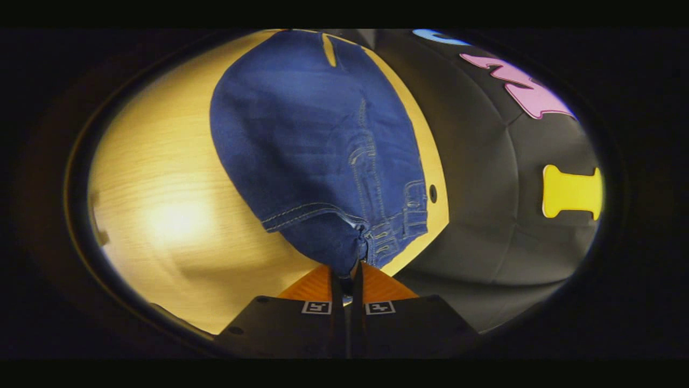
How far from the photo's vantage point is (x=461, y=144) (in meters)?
0.323

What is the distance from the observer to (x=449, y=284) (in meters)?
0.382

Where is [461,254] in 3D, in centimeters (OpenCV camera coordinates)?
(37.6, 17.4, 39.5)

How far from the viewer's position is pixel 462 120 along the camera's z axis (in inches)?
10.80

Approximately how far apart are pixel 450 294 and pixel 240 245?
569 millimetres

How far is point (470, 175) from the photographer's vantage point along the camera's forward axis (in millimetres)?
340

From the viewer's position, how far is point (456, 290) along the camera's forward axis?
34.5cm

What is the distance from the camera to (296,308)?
0.209 feet

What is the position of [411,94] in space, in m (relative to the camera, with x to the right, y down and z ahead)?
(0.211, -0.404, 0.349)

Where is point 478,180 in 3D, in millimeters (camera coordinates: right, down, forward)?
(370, -84, 320)

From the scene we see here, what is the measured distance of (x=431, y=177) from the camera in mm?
364

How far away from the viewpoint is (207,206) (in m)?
0.099

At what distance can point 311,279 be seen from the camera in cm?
10.6
